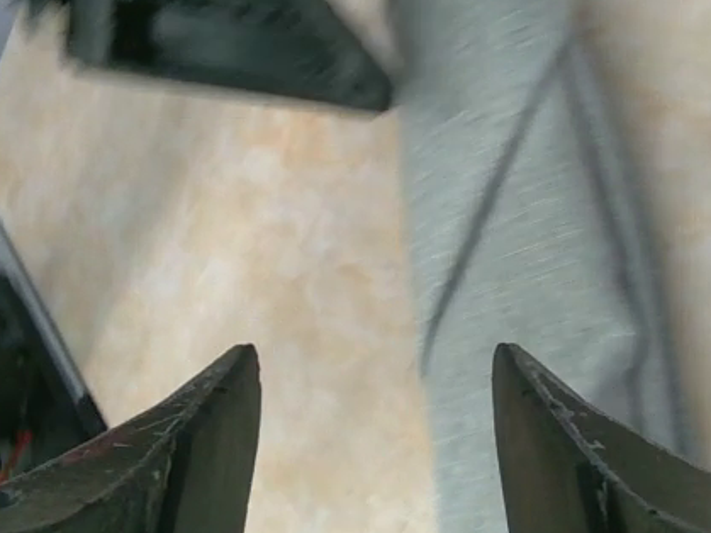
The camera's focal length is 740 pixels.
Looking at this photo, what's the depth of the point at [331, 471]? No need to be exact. ~31 centimeters
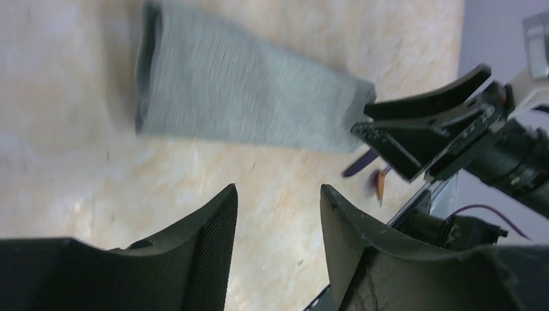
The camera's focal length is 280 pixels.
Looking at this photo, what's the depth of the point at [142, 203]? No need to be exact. ~20 centimeters
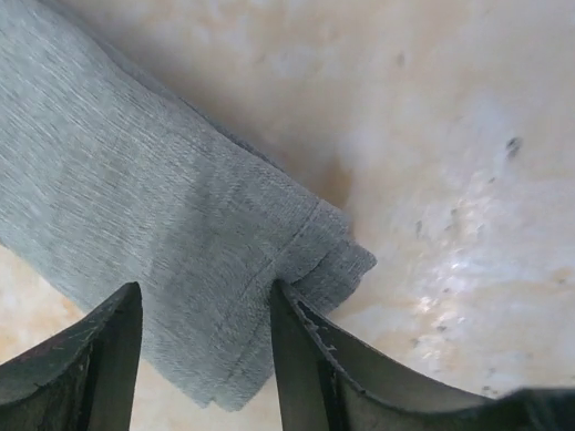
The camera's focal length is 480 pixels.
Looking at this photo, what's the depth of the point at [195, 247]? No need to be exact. ~15 centimeters
